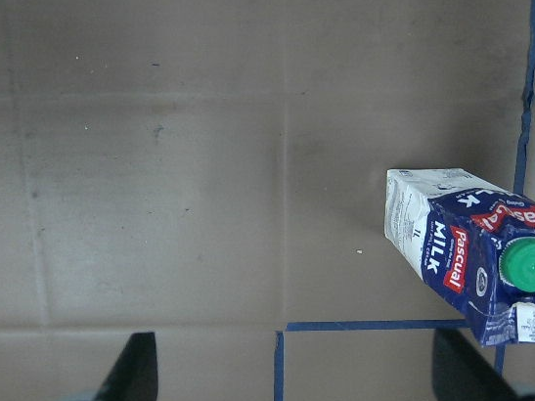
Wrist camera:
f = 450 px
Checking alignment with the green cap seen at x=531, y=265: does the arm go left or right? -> right
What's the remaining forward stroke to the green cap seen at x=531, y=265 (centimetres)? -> 10.4
